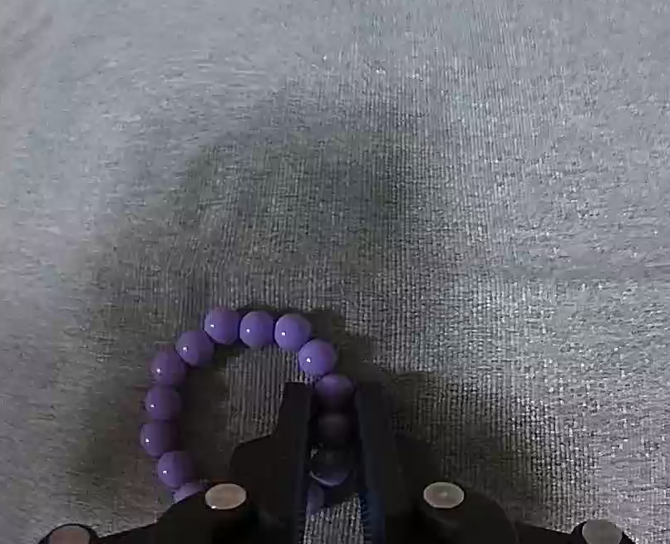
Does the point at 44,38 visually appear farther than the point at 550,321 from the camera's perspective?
Yes

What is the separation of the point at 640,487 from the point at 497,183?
0.294ft

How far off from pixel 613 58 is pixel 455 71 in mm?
60

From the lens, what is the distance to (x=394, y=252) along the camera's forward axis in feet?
0.441

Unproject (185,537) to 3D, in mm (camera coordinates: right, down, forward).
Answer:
(-21, 37, 63)

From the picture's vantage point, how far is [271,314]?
132 millimetres

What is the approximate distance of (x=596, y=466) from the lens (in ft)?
0.337

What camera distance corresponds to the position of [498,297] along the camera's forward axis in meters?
0.124

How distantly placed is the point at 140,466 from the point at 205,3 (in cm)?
17.4

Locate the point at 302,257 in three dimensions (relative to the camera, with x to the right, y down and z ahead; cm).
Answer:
(-0.9, -0.4, 13.8)

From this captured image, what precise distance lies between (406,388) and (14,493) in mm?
121

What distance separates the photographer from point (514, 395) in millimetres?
113

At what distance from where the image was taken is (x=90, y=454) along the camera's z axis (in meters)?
0.125

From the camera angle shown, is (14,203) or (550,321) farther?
(14,203)

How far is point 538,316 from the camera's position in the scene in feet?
0.394

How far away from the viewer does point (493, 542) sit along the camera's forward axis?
63mm

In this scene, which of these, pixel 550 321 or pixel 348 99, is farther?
pixel 348 99

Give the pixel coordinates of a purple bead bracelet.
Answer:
(179, 366)
